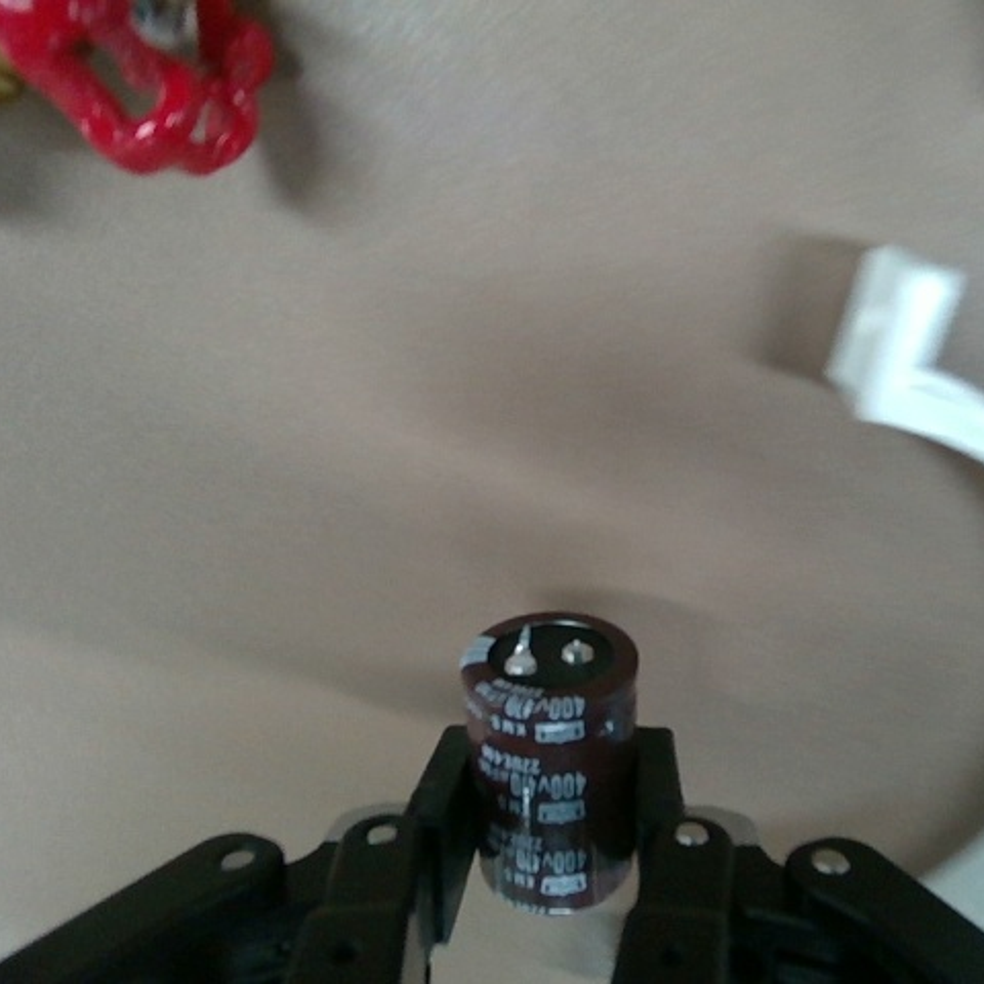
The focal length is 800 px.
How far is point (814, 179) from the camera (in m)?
0.14
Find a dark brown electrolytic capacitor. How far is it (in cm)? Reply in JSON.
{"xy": [550, 747], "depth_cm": 13.1}
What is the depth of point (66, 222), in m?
0.14
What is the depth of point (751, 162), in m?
0.14
